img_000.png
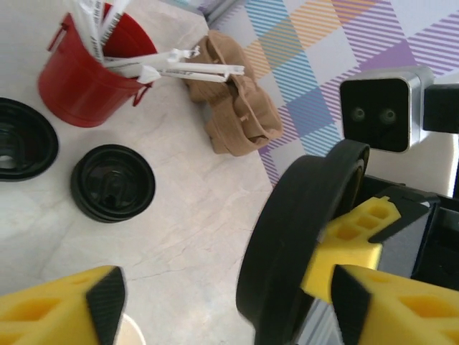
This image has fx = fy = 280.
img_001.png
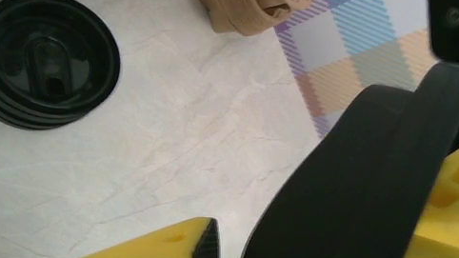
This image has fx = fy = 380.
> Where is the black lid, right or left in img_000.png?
left
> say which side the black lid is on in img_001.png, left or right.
left
